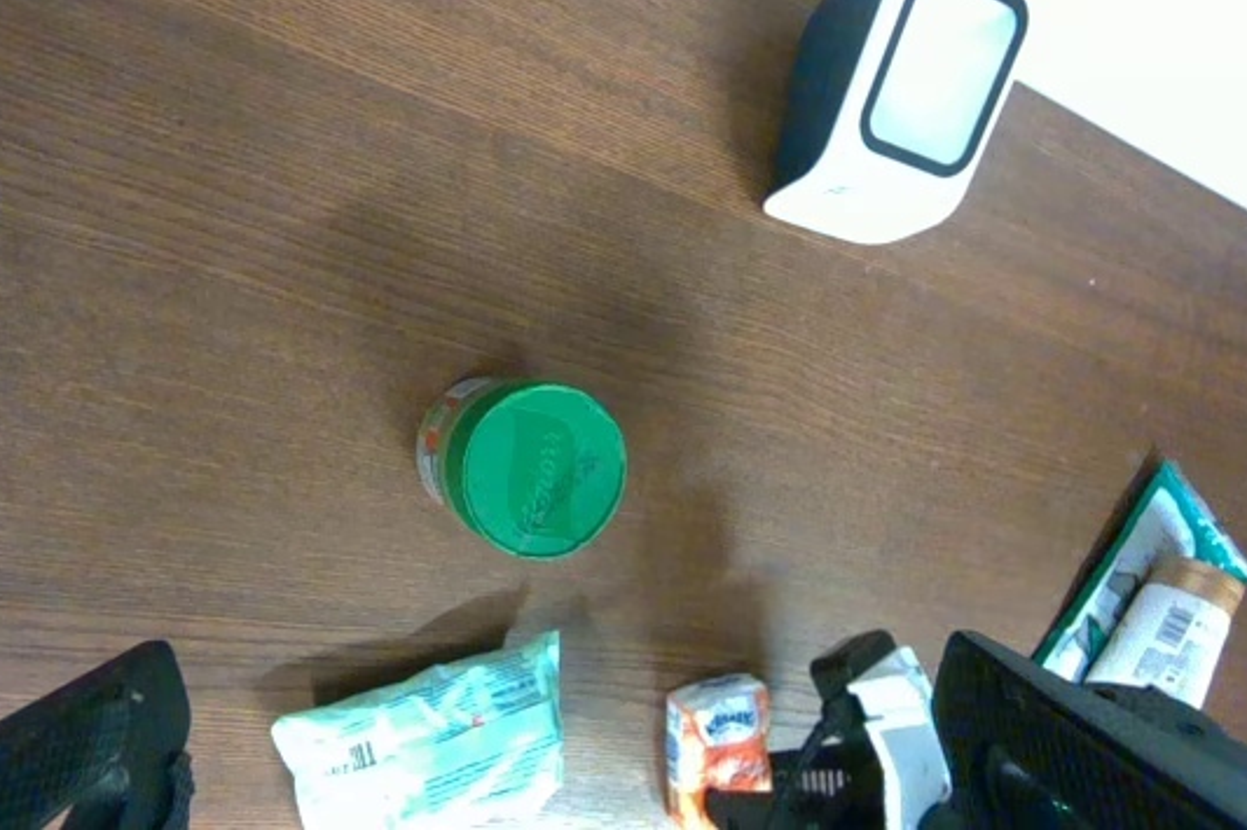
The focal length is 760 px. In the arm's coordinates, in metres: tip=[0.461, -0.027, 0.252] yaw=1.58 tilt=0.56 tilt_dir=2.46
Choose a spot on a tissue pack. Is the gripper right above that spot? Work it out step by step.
Tissue pack: pixel (717, 742)
Going straight down, the gripper lands at: (345, 467)
Gap right in the picture ≈ 0.179 m
Gap up in the picture ≈ -0.144 m
Picture right, in the arm's axes = (cos(yaw), sin(yaw)) = (cos(1.58), sin(1.58)) = (-0.009, 1.000)
Picture up, in the arm's axes = (-sin(yaw), cos(yaw)) = (-1.000, -0.009)
Move = gap right × picture right + gap up × picture up = 0.179 × (-0.009, 1.000) + (-0.144) × (-1.000, -0.009) = (0.142, 0.180) m
Target = tip + move = (0.461, -0.027) + (0.142, 0.180) = (0.603, 0.153) m
Length of the move = √(0.142² + 0.180²) = 0.229 m
Lined up (within 0.02 m)? 0.229 ≥ 0.02, so no
